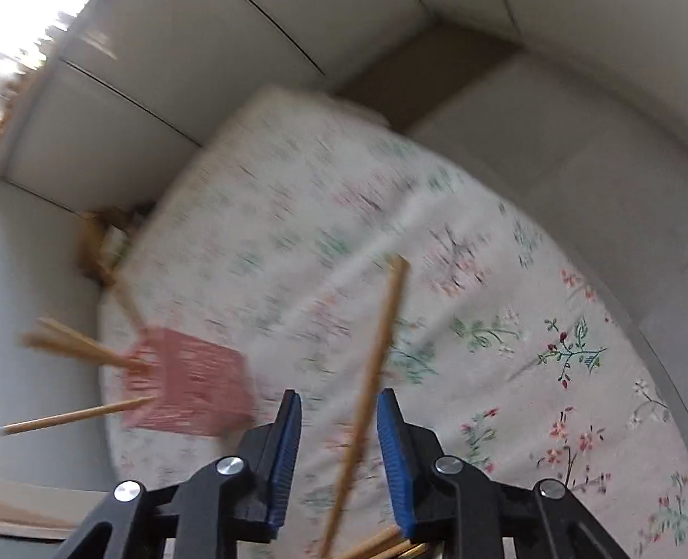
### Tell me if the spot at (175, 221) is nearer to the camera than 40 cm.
Nope

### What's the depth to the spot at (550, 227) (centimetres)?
Approximately 49.4 cm

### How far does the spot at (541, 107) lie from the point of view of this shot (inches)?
Approximately 22.5 in

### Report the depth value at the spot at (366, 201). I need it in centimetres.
Approximately 30.3 cm

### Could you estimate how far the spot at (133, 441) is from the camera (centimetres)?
Approximately 38.8 cm

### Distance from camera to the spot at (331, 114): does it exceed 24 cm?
Yep

